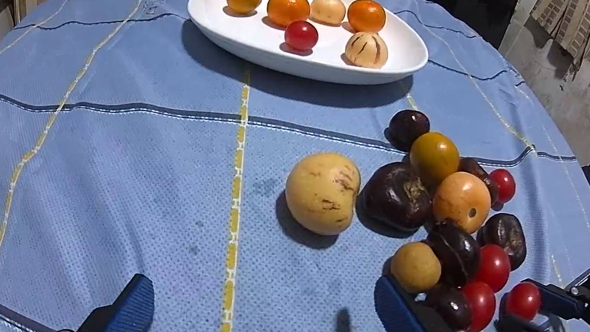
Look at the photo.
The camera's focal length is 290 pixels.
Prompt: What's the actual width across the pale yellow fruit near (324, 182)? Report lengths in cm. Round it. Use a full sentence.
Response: The real width of the pale yellow fruit near (324, 182) is roughly 3 cm.

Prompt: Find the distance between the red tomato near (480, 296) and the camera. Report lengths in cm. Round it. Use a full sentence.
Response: The red tomato near (480, 296) appears at a camera distance of 12 cm.

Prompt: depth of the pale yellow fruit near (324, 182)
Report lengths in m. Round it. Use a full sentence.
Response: The z-distance from the camera to the pale yellow fruit near (324, 182) is 0.14 m.

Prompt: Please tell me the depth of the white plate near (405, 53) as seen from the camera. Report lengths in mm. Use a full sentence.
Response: The white plate near (405, 53) lies at roughly 266 mm from the camera.

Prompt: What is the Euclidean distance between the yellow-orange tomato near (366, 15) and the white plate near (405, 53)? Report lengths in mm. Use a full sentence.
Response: The distance from the yellow-orange tomato near (366, 15) to the white plate near (405, 53) is 64 mm.

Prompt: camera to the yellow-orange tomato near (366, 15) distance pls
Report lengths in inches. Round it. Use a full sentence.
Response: The camera sees the yellow-orange tomato near (366, 15) at a depth of 11 in.

